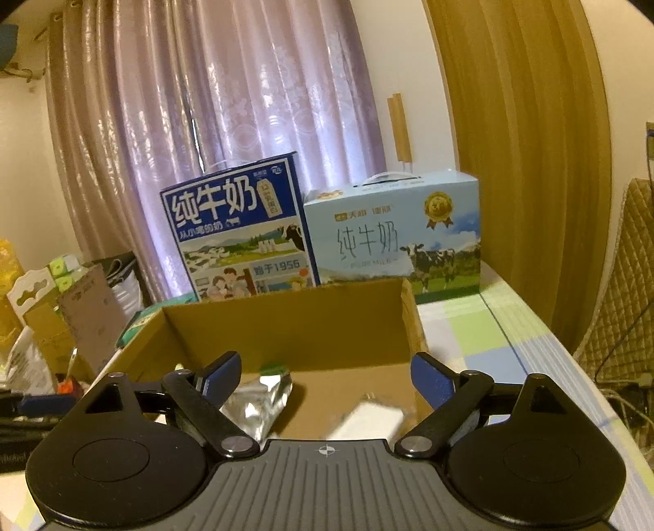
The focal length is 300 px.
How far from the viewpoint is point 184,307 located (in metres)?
0.39

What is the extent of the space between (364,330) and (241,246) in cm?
23.9

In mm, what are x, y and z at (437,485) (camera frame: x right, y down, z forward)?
(19, 35, 41)

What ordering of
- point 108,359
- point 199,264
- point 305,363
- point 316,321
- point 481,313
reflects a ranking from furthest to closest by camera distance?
1. point 108,359
2. point 199,264
3. point 481,313
4. point 305,363
5. point 316,321

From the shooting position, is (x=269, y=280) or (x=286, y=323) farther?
(x=269, y=280)

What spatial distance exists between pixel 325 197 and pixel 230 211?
148 mm

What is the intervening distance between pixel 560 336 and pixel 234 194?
0.95 metres

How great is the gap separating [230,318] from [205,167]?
1171 mm

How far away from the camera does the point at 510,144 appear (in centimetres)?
50.6

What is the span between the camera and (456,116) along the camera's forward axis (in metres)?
0.49

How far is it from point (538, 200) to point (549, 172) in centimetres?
7.4

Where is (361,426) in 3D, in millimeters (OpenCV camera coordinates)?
(31, 126, 245)

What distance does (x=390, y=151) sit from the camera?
3.634ft

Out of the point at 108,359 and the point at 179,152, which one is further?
the point at 179,152

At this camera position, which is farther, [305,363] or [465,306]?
[465,306]

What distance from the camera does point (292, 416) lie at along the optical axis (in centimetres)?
34.8

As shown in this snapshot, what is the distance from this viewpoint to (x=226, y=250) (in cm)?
47.7

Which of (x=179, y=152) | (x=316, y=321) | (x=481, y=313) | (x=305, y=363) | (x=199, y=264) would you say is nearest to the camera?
(x=316, y=321)

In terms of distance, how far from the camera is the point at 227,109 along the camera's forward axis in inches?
47.38

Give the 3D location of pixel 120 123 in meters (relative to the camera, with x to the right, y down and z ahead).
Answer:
(-1.071, -0.828, 1.172)

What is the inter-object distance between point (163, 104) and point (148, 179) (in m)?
0.39

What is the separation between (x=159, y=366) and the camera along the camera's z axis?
1.193ft

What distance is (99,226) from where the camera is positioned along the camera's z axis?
1.45 m
